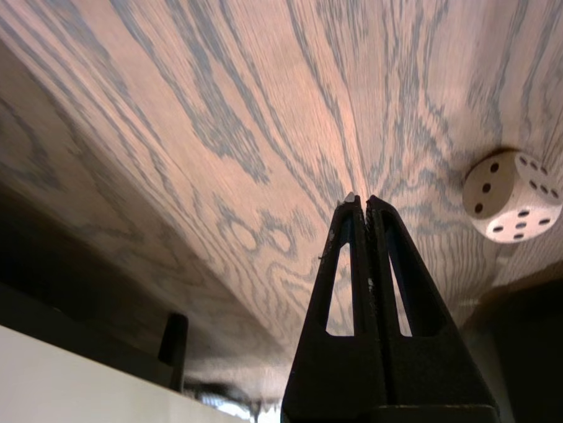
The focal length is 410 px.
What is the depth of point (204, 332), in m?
0.603
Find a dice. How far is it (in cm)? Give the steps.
Pixel: (513, 196)
Edges: (469, 218), (551, 177)
Size in pixels = sqrt((551 - 469)^2 + (218 - 177)^2) = 92 px
True size ≈ 6.0 cm
Depth = focal length * true size / size in pixels = 410 * 6.0 / 92 = 26.7 cm
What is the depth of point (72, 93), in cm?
22.8
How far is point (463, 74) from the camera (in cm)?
22.8
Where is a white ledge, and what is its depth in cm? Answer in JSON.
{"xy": [56, 379], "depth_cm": 25.4}
